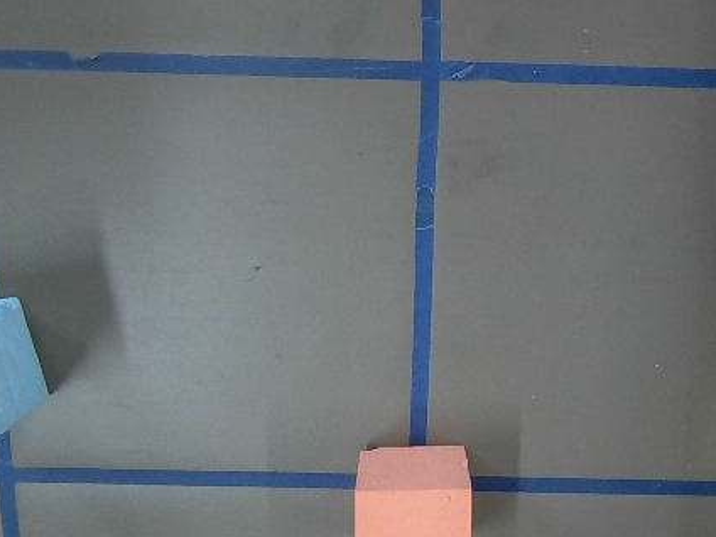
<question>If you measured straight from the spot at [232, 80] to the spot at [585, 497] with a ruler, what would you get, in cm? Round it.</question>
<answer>~31cm.</answer>
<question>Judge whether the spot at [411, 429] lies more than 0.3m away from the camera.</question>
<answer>Yes.</answer>
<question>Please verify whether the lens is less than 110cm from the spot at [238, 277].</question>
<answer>Yes.</answer>
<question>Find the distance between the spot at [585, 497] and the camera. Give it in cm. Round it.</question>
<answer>~46cm.</answer>
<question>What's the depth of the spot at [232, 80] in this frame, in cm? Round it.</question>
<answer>~43cm.</answer>
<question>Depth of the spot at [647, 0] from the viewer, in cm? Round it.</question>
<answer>~40cm.</answer>
